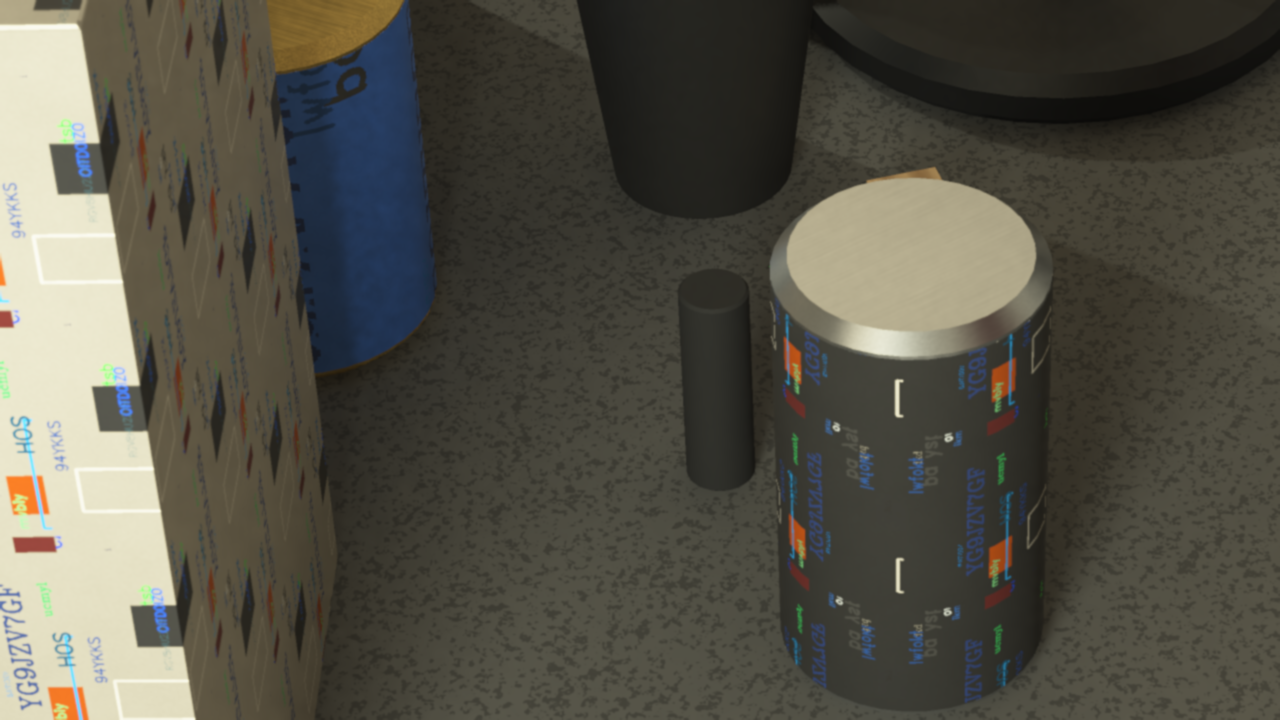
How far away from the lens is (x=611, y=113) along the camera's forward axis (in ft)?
3.641

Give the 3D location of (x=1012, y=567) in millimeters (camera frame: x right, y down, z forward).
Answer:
(90, 50, 939)

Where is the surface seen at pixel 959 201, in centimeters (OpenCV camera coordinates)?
(7.6, -3.7, 92.2)

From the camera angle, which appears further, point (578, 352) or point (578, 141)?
point (578, 141)

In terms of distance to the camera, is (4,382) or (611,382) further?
(611,382)

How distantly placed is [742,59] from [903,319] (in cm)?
20.7

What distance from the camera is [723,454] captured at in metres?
1.021

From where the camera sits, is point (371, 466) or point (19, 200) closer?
point (19, 200)

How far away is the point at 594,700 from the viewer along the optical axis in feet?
3.188

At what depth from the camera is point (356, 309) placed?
41.68 inches

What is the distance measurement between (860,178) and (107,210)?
1.472ft

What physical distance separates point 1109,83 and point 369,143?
0.771ft

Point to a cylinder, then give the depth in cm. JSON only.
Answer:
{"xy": [717, 379], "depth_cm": 100.5}

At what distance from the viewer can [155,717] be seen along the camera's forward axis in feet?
2.620

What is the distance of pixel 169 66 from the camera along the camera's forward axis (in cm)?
77.7

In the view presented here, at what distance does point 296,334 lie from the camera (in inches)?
37.28

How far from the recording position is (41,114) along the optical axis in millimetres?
701

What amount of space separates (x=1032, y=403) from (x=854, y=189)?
67mm
